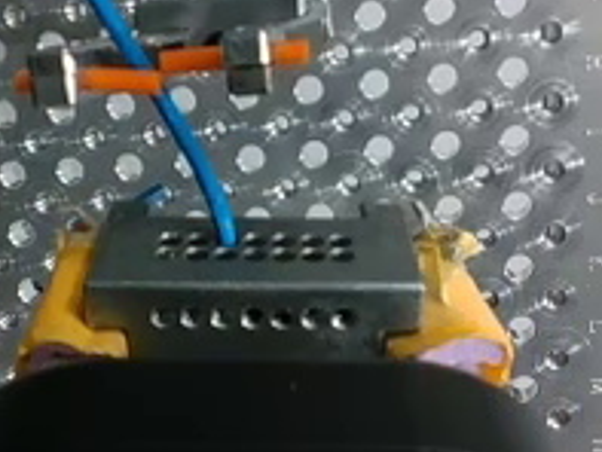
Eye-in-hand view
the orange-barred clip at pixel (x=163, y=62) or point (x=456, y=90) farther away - Point (x=456, y=90).
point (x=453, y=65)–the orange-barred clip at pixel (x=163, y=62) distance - 17.0 cm.
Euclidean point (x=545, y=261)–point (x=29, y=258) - 16.9 cm.
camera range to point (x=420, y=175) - 28.9 cm.
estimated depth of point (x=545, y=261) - 29.0 cm.
